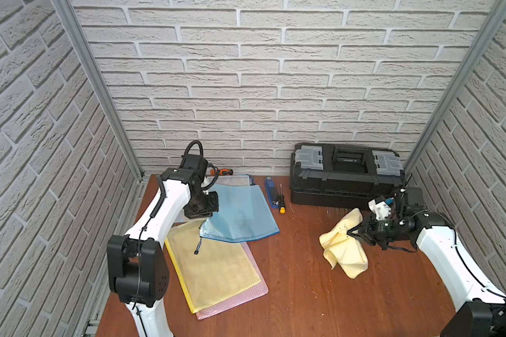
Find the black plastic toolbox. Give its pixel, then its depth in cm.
(326, 174), 99.6 cm
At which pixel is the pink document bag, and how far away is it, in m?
(260, 290), 0.895 m
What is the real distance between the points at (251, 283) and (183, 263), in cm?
24.4
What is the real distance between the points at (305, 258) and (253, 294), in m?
0.221
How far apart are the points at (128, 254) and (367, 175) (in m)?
0.808
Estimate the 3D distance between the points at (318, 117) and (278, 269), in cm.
58.6
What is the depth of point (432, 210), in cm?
107.7
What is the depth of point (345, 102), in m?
1.012
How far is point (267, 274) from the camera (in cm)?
93.9
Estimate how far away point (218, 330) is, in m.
0.828
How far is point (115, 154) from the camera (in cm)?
108.2
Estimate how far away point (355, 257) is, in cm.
80.7
